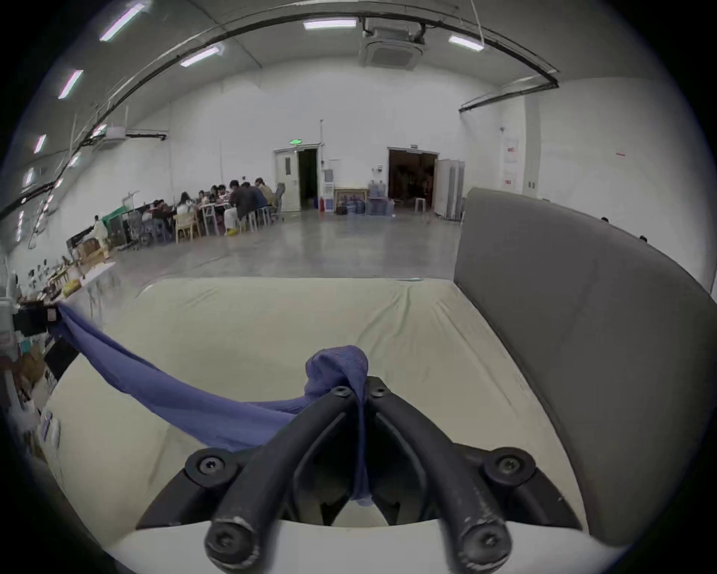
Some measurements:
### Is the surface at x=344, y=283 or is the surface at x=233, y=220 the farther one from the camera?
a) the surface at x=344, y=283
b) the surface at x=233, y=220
b) the surface at x=233, y=220

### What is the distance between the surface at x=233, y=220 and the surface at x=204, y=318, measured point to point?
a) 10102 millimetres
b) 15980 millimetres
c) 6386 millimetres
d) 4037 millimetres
d) 4037 millimetres

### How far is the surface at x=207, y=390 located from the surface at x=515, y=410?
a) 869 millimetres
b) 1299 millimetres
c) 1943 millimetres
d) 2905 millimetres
a) 869 millimetres

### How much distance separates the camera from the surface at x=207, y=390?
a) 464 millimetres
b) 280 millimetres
a) 464 millimetres

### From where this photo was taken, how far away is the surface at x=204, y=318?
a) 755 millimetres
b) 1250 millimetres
a) 755 millimetres

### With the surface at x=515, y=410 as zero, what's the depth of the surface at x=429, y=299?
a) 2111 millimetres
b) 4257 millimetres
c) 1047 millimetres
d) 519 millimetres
d) 519 millimetres

